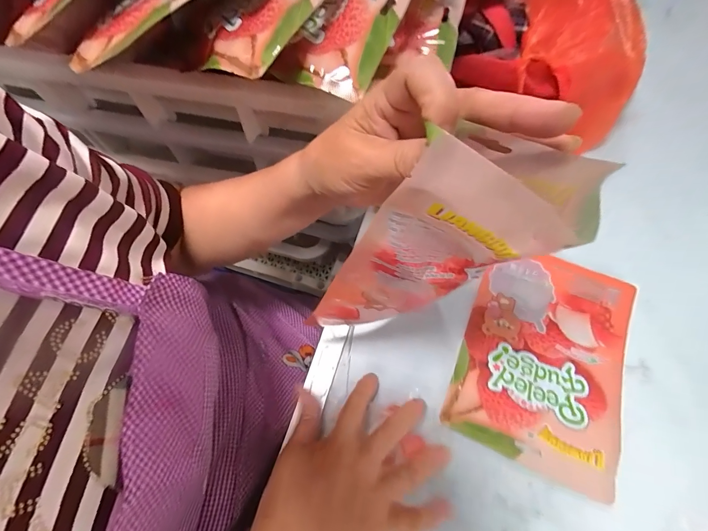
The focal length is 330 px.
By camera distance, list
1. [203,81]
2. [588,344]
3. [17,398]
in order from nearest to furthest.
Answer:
[17,398] → [203,81] → [588,344]

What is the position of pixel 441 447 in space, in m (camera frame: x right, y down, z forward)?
(0.076, 0.158, 0.288)

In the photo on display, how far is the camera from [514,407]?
31.2cm

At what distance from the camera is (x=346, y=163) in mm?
194

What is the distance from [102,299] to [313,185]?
142 mm

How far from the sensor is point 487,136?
17.0cm

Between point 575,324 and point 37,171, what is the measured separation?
0.453 meters

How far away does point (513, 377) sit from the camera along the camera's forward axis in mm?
327

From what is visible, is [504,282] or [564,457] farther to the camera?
[504,282]

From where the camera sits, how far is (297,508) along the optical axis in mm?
229

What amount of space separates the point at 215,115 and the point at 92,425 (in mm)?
285

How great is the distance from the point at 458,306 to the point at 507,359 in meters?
0.069

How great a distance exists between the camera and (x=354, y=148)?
0.620ft

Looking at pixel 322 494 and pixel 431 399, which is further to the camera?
pixel 431 399

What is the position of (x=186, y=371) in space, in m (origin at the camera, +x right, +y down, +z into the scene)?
(-0.111, 0.071, 0.221)

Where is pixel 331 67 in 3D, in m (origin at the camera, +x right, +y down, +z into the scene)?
(-0.016, -0.146, 0.245)

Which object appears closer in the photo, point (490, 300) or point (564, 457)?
point (564, 457)

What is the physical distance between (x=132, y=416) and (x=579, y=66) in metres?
0.598

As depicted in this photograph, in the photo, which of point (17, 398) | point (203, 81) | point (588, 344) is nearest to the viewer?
point (17, 398)

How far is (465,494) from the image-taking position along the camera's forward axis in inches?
11.29

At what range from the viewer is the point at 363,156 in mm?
186

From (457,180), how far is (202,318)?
207 millimetres

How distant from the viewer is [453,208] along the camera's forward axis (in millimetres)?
158
